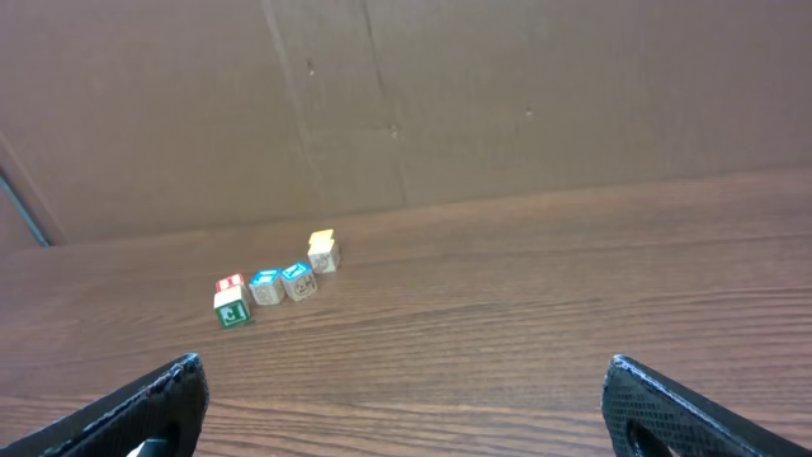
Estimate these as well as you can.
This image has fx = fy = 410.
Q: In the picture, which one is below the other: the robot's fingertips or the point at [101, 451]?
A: The point at [101, 451].
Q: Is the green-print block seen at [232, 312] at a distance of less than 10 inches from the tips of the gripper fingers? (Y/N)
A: N.
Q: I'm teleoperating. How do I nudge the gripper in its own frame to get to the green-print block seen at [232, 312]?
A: 7.4 inches left / 8.0 inches down / 11.7 inches forward.
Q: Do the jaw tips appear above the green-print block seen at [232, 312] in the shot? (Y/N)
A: N.
